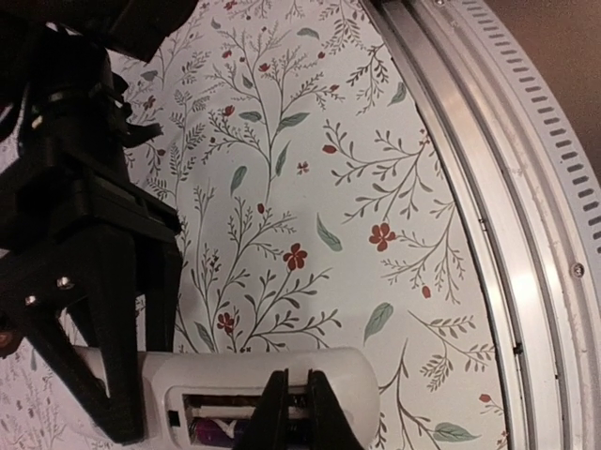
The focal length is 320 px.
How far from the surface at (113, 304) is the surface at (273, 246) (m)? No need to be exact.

0.15 metres.

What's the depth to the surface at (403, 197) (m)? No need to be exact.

0.22 metres.

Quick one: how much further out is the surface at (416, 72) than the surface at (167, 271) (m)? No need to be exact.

0.11 metres.

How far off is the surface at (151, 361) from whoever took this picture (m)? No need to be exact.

0.10 metres.

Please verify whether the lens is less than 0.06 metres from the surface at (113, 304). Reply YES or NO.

NO.

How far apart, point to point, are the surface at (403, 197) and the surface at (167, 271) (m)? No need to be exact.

0.16 metres.

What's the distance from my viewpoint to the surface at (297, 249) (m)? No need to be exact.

0.23 metres.

